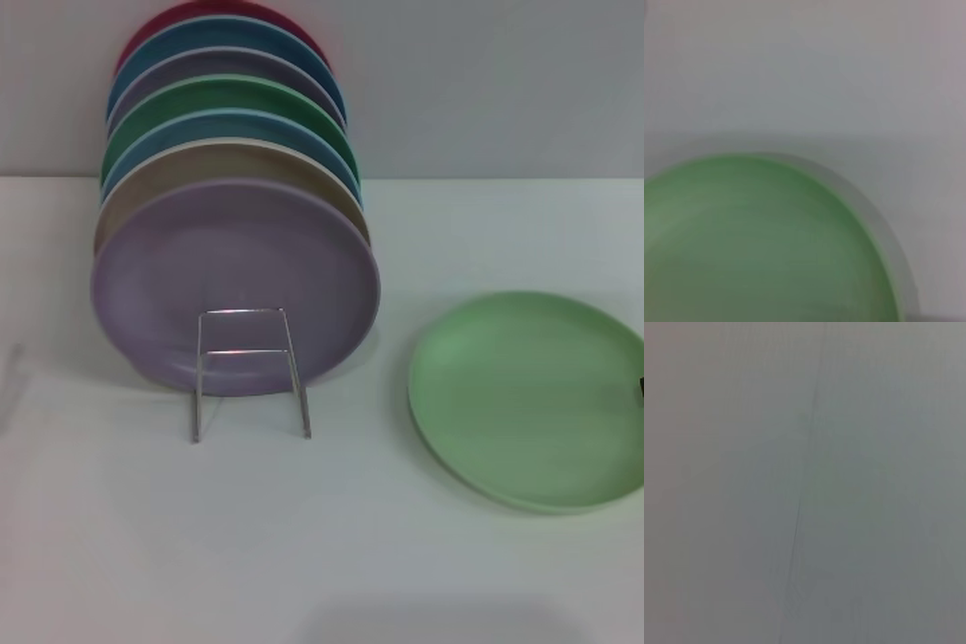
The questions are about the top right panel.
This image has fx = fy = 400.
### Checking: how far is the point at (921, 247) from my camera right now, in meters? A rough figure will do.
That's 0.21 meters.

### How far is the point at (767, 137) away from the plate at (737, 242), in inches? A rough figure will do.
Best guess: 3 inches.

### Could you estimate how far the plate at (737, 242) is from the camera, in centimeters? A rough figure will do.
Roughly 23 centimeters.

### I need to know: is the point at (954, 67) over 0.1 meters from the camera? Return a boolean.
True

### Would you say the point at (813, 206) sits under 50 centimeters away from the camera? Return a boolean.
True

